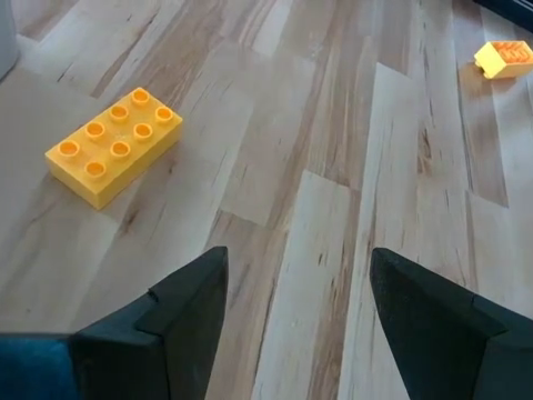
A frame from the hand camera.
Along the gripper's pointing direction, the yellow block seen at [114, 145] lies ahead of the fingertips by 78 mm.
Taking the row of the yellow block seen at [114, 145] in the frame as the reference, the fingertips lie below it.
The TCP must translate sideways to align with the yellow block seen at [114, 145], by 88 mm left.
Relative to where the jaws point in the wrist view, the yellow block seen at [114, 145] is 22 mm up.
